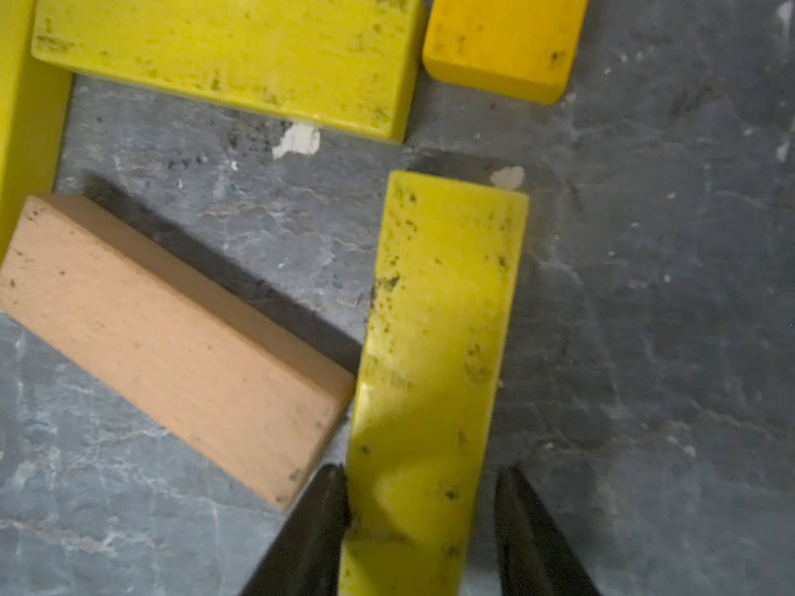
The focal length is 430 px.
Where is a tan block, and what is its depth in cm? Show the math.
Location: (172, 341)
Edges: (12, 239), (323, 446)
Span in pixels = √((323 − 12)² + (446 − 239)²) = 374 px
Actual span ≈ 8.7 cm
Depth = focal length × actual span ÷ span in pixels = 430 × 8.7 ÷ 374 = 10.0 cm
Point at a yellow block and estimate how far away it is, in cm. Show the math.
Location: (451, 226)
Edges: (357, 386), (492, 410)
Span in pixels = √((492 − 357)² + (410 − 386)²) = 137 px
Actual span ≈ 2.8 cm
Depth = focal length × actual span ÷ span in pixels = 430 × 2.8 ÷ 137 = 8.8 cm
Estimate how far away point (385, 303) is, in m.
0.088
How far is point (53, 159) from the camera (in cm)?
11.3
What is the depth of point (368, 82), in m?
0.089
